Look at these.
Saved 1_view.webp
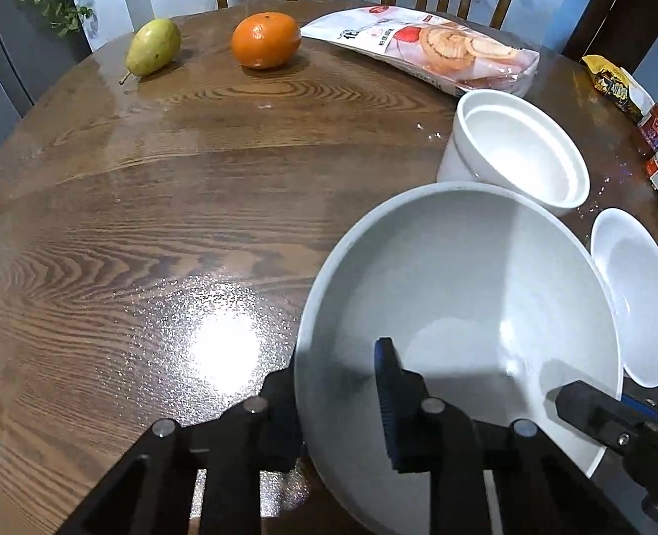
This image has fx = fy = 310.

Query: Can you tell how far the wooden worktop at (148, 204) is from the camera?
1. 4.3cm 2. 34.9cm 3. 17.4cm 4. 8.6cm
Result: 3
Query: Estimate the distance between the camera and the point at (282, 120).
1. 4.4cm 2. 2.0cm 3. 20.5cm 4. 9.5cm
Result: 3
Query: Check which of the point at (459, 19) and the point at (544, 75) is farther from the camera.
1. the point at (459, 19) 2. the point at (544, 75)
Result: 1
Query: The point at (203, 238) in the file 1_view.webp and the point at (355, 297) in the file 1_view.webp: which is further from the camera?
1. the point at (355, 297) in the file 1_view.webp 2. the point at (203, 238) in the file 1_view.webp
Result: 2
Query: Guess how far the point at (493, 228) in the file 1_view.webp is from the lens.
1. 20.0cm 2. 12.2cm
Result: 2
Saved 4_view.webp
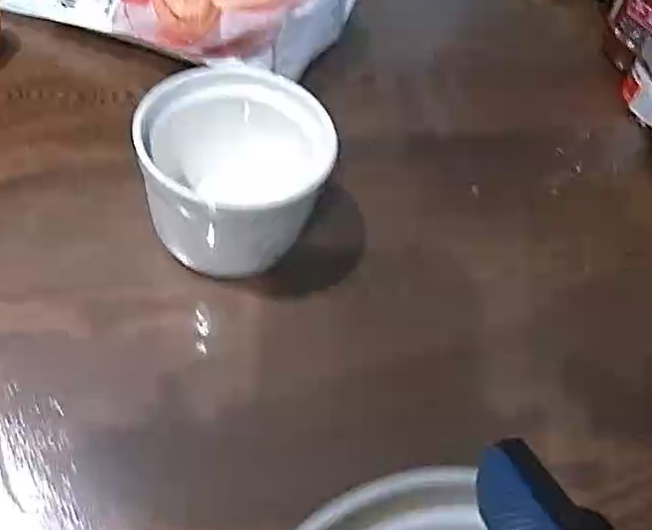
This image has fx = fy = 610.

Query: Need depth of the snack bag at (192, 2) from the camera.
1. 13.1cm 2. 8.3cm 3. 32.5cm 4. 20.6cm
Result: 3
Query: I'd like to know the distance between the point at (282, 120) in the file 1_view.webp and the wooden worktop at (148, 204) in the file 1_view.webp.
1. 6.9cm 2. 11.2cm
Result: 2
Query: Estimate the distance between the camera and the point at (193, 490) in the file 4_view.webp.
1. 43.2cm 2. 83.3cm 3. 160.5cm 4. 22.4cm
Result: 4
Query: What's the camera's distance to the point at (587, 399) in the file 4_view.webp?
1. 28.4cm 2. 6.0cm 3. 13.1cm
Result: 1
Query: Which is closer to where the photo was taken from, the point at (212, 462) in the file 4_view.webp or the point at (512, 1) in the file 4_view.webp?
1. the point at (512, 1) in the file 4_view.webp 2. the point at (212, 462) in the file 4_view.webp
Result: 2
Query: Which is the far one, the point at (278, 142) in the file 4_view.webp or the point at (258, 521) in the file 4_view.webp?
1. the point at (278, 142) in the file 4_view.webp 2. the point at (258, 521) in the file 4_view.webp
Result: 1
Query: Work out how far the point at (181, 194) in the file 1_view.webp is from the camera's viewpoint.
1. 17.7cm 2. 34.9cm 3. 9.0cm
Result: 1
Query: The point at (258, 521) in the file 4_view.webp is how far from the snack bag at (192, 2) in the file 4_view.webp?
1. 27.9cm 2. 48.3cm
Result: 1
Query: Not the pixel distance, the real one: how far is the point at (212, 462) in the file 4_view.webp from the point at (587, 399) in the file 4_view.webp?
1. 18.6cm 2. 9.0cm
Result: 1
